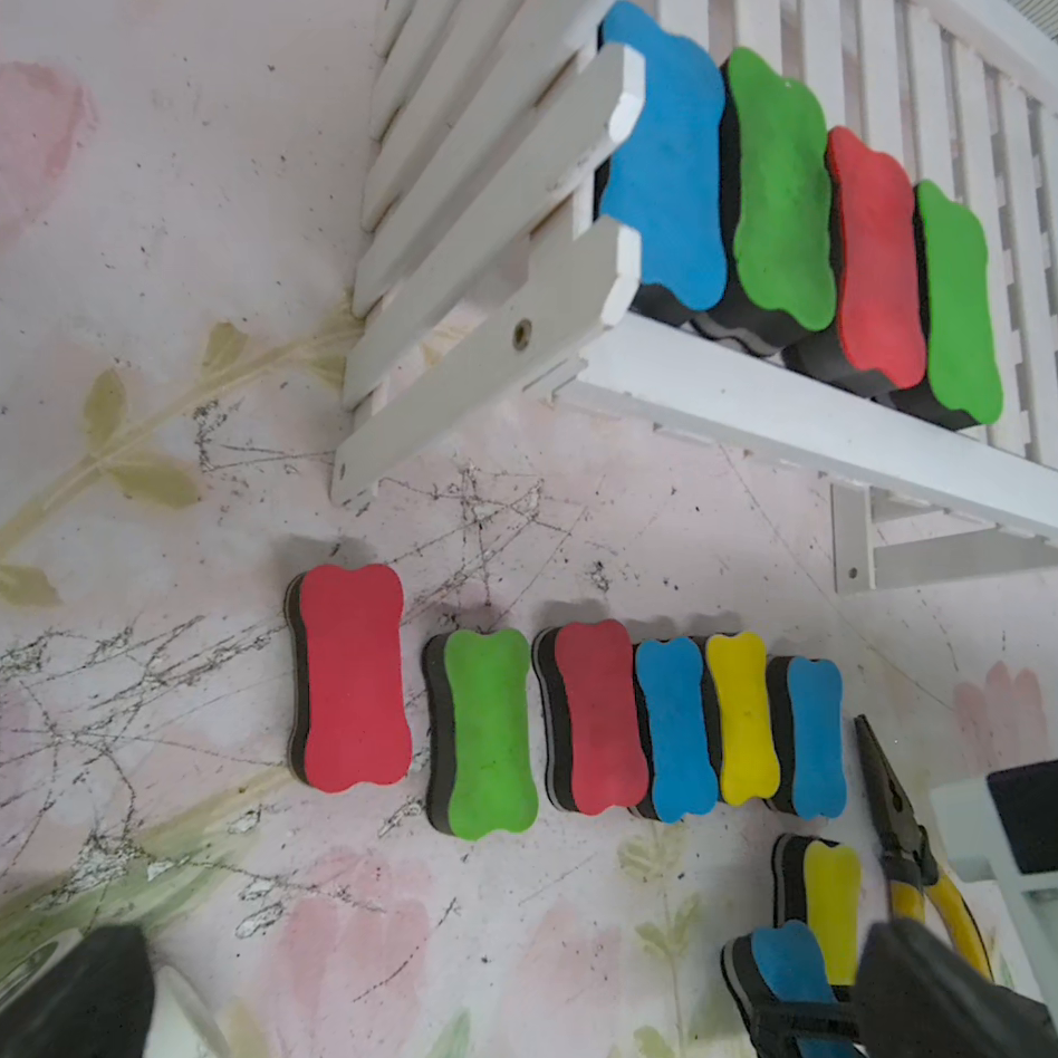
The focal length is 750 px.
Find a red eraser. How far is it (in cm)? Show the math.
Location: (352, 746)
Edge pixels: (298, 679), (402, 678)
Size in the image = sqrt((402 - 298)^2 + (679 - 678)^2) = 104 px
Physical size ≈ 3.5 cm
Distance from the camera = focal length * physical size / size in the image = 750 * 3.5 / 104 = 25.2 cm
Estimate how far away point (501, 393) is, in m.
0.176
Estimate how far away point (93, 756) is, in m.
0.234
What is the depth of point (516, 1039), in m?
0.286
